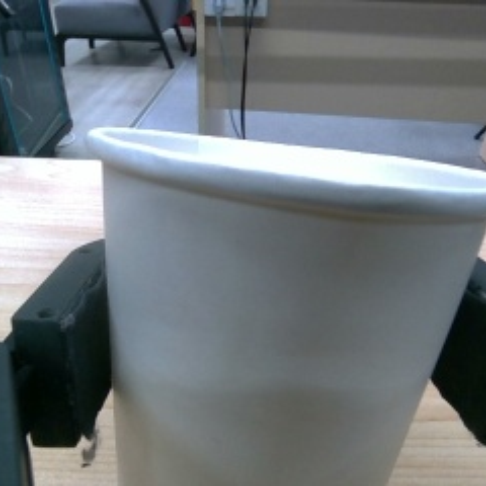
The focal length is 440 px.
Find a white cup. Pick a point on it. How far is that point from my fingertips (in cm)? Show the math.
Where the fingertips would meet: pixel (264, 268), depth ≈ 11.2 cm
White cup: pixel (292, 252), depth ≈ 5.4 cm
Ahead = object depth − fingertip depth = 5.4 − 11.2 = -5.8 cm
Right of the fingertips ≈ -0.1 cm
Down from the fingertips ≈ -0.5 cm
Total distance = √(ahead² + right² + down²) = √((-5.8)² + (-0.1)² + (-0.5)²) = 5.8 cm
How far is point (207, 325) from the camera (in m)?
0.060
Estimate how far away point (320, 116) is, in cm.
231.1
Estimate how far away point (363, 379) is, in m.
0.063
